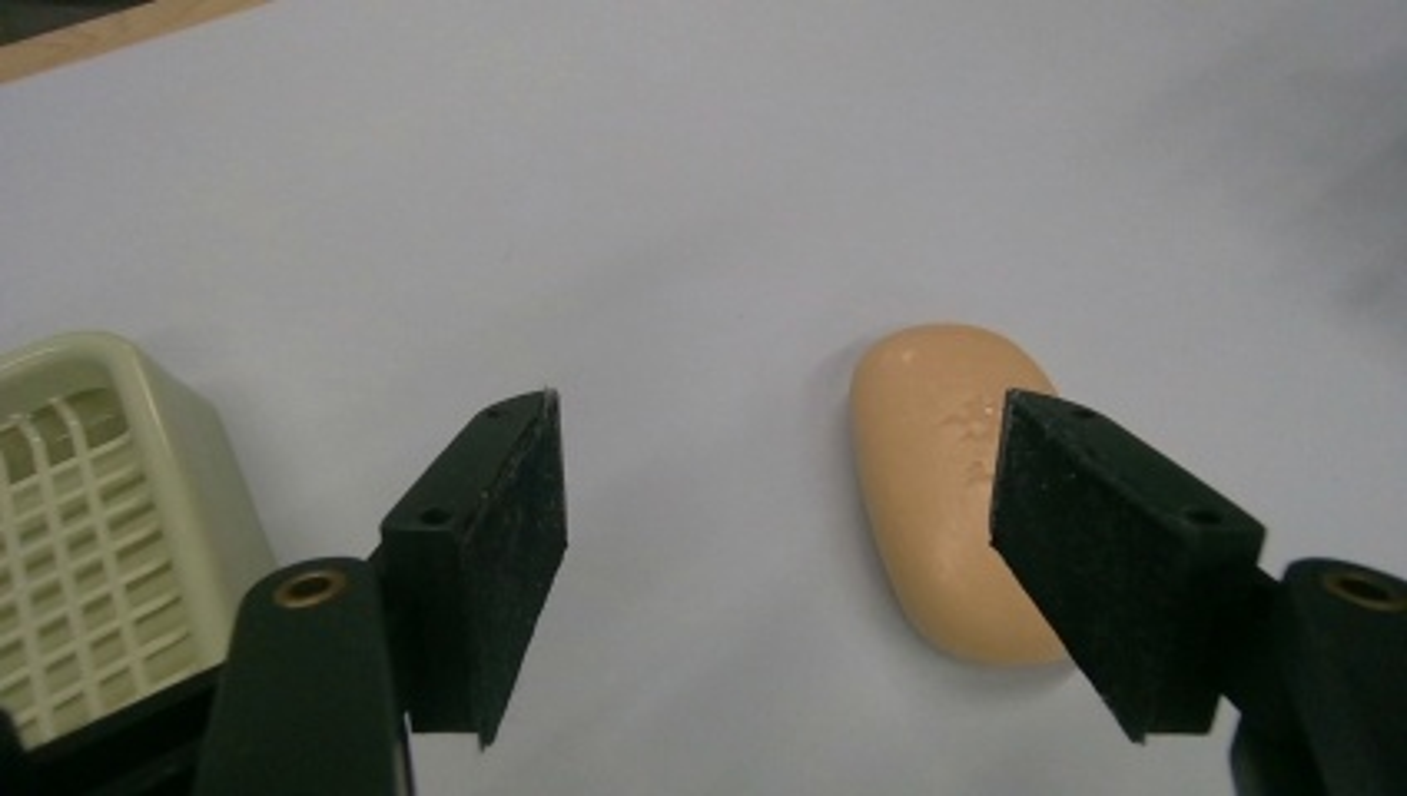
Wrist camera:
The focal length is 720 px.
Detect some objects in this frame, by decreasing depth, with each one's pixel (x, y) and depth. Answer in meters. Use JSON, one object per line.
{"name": "orange oval object", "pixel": [927, 399], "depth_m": 0.185}
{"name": "pale green plastic basket", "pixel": [131, 538], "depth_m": 0.168}

